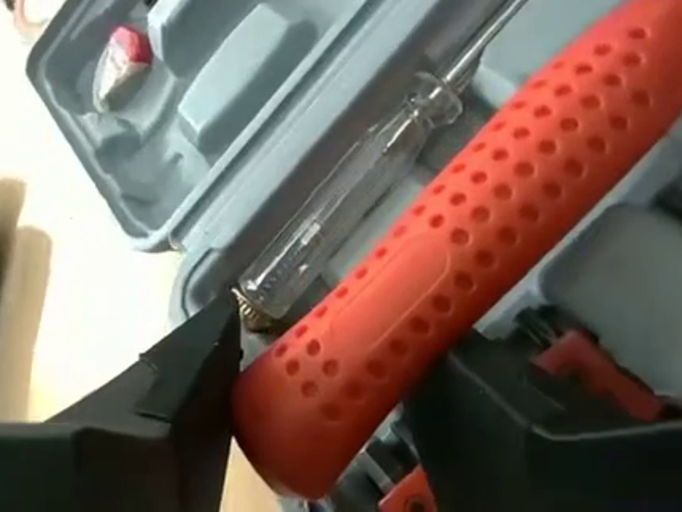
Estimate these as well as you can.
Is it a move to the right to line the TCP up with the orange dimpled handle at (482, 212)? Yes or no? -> Yes.
